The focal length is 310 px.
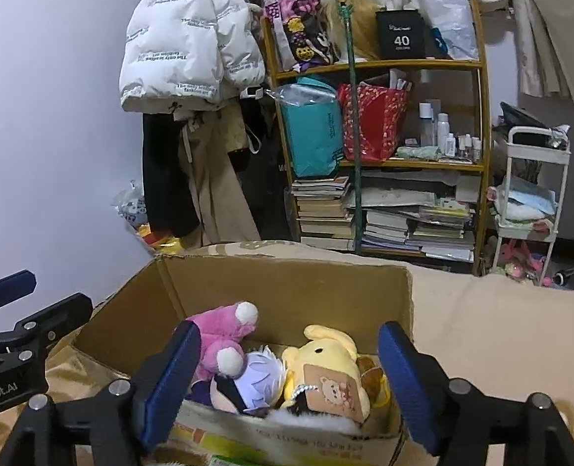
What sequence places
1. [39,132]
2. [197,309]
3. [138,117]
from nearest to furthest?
1. [197,309]
2. [39,132]
3. [138,117]

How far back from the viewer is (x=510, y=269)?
0.81 meters

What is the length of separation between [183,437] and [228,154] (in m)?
0.99

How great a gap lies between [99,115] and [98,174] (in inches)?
9.30

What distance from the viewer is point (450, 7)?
24.32 inches

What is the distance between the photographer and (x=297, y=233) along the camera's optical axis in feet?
3.85

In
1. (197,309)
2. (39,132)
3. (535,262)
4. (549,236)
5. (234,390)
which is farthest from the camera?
(535,262)

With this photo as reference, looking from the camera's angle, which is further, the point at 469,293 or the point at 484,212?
the point at 484,212

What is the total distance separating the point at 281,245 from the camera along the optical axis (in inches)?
22.16

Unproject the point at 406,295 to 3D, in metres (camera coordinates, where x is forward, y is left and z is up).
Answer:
(0.208, -0.088, -0.045)

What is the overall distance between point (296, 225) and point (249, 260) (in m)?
0.89

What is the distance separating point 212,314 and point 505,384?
11.22 inches

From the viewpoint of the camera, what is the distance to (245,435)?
0.15 metres

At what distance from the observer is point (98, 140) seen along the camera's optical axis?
3.207 feet

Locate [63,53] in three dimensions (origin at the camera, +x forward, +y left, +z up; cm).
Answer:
(76.7, 83.7, 68.9)

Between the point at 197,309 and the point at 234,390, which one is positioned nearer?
the point at 234,390

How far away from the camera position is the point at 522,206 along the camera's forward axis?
2.170 feet

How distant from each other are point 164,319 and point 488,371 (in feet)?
1.12

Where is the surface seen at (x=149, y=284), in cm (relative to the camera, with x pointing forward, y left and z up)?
(28.3, 13.9, -5.1)

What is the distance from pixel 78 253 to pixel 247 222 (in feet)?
2.24

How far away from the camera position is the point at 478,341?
26.9 centimetres

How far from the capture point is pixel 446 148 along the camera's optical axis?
881 millimetres
